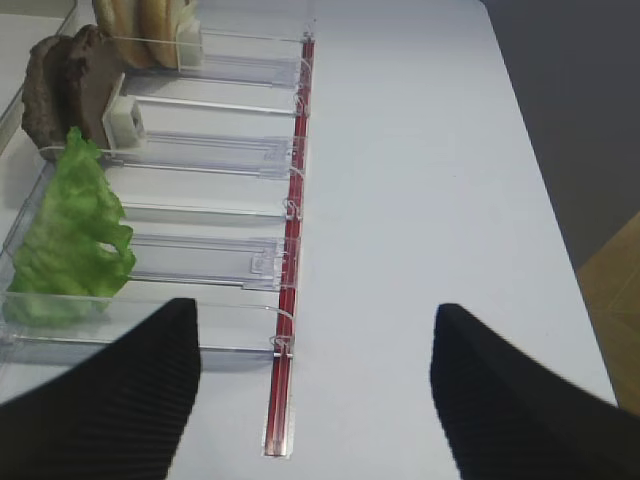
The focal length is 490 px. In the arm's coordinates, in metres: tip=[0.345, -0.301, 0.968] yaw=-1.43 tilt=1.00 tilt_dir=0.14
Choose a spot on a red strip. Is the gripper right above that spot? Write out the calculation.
Red strip: pixel (278, 404)
Going straight down, the gripper lands at: (316, 461)
Offset right in the picture ≈ -0.022 m
Offset up in the picture ≈ 0.029 m
Picture right, in the arm's axes = (cos(yaw), sin(yaw)) = (cos(-1.43), sin(-1.43)) = (0.140, -0.990)
Picture up, in the arm's axes = (-sin(yaw), cos(yaw)) = (0.990, 0.140)
Move = offset right * picture right + offset up * picture up = -0.022 * (0.140, -0.990) + 0.029 * (0.990, 0.140) = (0.026, 0.026) m
New position = tip + move = (0.345, -0.301) + (0.026, 0.026) = (0.371, -0.275) m
Distance to move = sqrt(0.026^2 + 0.026^2) = 0.037 m
Lined up (within 0.02 m)? 0.037 >= 0.02, so no
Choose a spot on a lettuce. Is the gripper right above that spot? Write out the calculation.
Lettuce: pixel (74, 252)
Going straight down, the gripper lands at: (316, 461)
Offset right in the picture ≈ -0.134 m
Offset up in the picture ≈ 0.095 m
Picture right, in the arm's axes = (cos(yaw), sin(yaw)) = (cos(-1.43), sin(-1.43)) = (0.140, -0.990)
Picture up, in the arm's axes = (-sin(yaw), cos(yaw)) = (0.990, 0.140)
Move = offset right * picture right + offset up * picture up = -0.134 * (0.140, -0.990) + 0.095 * (0.990, 0.140) = (0.075, 0.146) m
New position = tip + move = (0.345, -0.301) + (0.075, 0.146) = (0.420, -0.155) m
Distance to move = sqrt(0.075^2 + 0.146^2) = 0.164 m
Lined up (within 0.02 m)? 0.164 >= 0.02, so no
